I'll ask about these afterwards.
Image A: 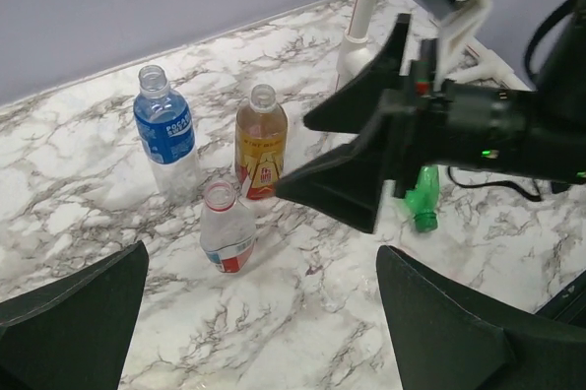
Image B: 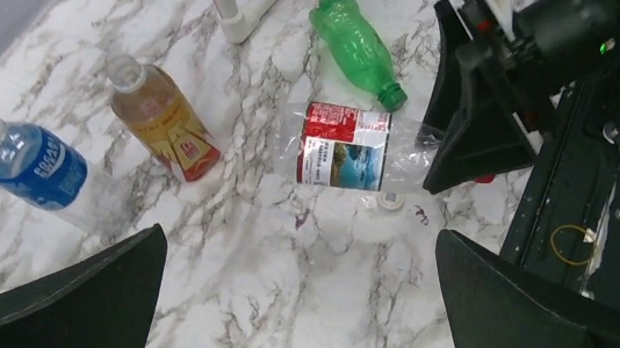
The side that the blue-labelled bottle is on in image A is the left.
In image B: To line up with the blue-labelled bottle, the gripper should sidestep left.
